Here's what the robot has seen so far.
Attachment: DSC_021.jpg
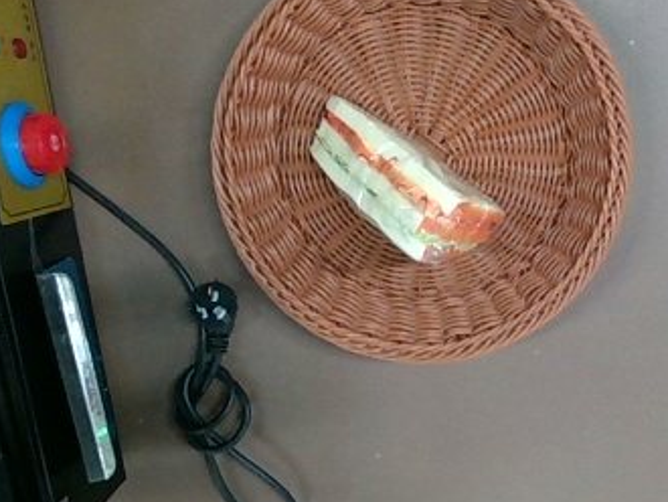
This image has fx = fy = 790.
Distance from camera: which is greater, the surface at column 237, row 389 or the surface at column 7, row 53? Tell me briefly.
The surface at column 237, row 389 is further.

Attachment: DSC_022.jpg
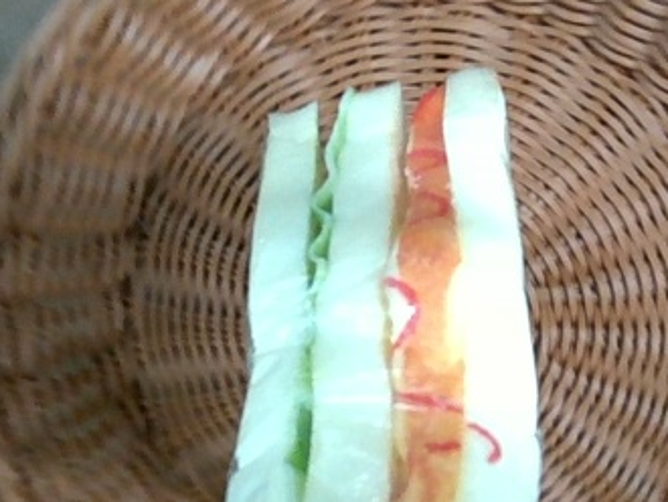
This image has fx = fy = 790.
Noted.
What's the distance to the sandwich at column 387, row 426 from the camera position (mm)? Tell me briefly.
I'd say 114 mm.

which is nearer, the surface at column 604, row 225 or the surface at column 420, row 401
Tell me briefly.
The closer one is the surface at column 420, row 401.

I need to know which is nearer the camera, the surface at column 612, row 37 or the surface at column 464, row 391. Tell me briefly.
The surface at column 464, row 391 is closer.

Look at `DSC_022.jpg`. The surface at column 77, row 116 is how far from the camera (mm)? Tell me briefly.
Approximately 259 mm.

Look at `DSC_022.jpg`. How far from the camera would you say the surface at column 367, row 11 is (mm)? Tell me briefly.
Close to 270 mm.

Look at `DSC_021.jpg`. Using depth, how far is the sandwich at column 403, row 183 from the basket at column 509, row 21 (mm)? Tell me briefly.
I'd say 151 mm.

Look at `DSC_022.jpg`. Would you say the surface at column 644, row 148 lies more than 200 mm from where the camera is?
yes

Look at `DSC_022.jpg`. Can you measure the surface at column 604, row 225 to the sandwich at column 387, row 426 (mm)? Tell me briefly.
roughly 168 mm

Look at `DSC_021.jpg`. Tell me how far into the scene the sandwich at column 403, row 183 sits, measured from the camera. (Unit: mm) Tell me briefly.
501 mm.

